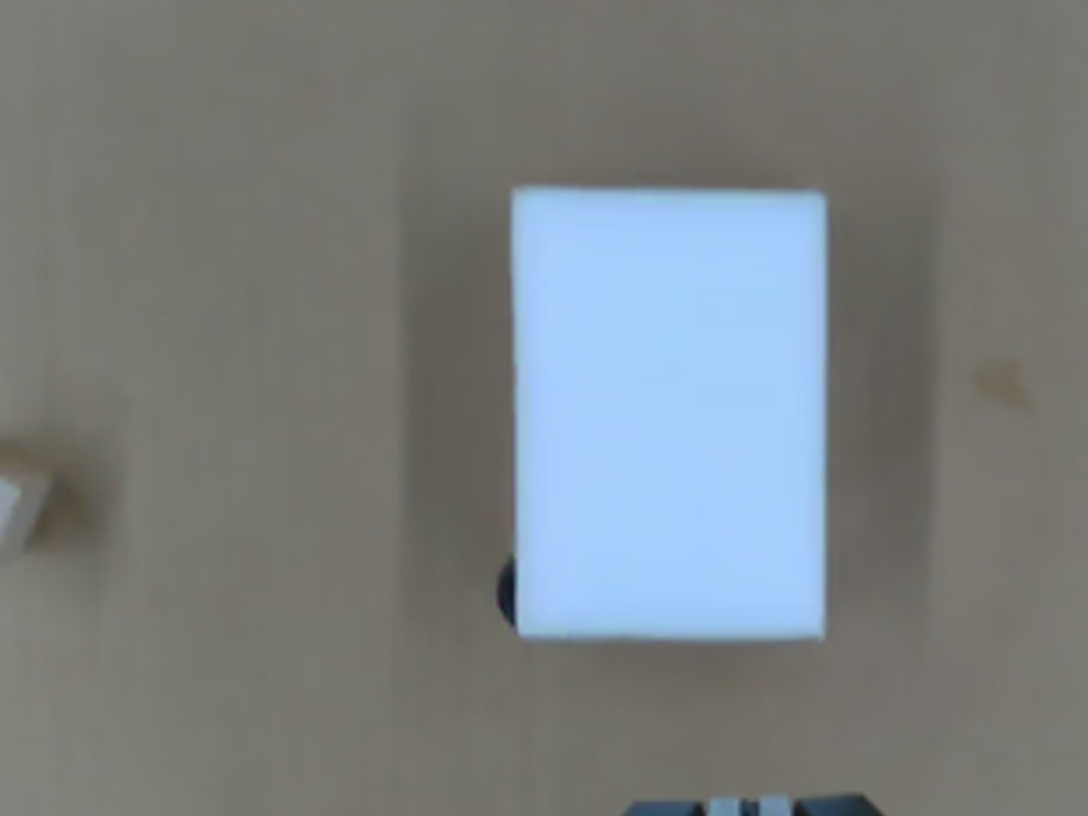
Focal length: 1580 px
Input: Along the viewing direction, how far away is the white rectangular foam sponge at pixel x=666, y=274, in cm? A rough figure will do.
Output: Roughly 34 cm from the viewpoint.
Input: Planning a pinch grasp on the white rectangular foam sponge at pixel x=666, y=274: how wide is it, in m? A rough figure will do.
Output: Maybe 0.07 m.
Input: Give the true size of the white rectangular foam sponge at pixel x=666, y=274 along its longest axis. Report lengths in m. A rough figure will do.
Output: About 0.10 m, I think.
